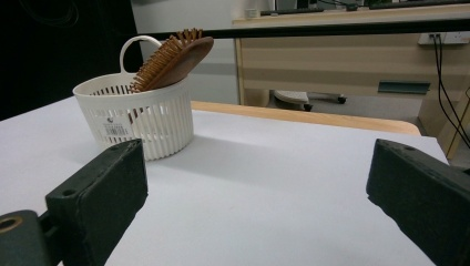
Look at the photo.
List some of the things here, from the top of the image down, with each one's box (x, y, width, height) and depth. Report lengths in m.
brown wooden hairbrush: [131, 29, 83, 63]; 0.267 m
white power outlet: [418, 32, 29, 13]; 1.081 m
white plastic basket: [73, 35, 121, 126]; 0.316 m
wooden desk: [0, 98, 446, 168]; 0.271 m
wooden desk: [192, 101, 228, 34]; 0.449 m

